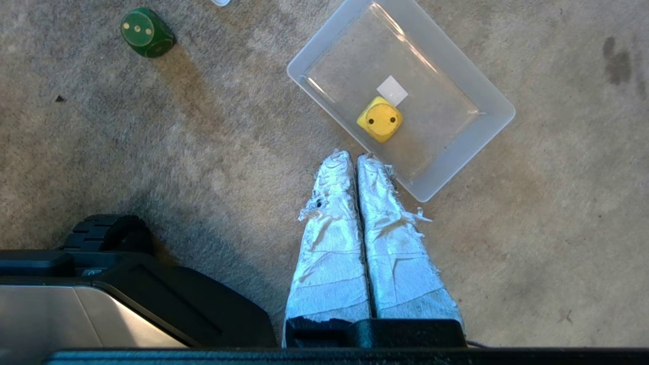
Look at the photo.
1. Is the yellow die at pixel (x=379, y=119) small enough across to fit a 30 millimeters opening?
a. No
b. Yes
a.
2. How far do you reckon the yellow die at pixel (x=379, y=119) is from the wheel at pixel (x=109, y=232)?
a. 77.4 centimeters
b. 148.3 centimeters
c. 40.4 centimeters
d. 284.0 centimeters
c.
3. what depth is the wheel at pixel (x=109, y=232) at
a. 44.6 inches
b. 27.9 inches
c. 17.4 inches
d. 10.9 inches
c.
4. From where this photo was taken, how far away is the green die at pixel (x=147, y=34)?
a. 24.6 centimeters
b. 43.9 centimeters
b.
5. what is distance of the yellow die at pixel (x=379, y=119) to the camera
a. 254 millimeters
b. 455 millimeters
b.
